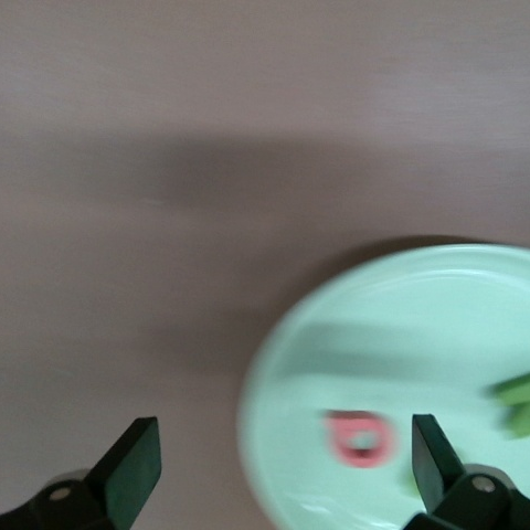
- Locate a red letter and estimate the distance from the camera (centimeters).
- (359, 436), 22.6 cm
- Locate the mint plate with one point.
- (444, 298)
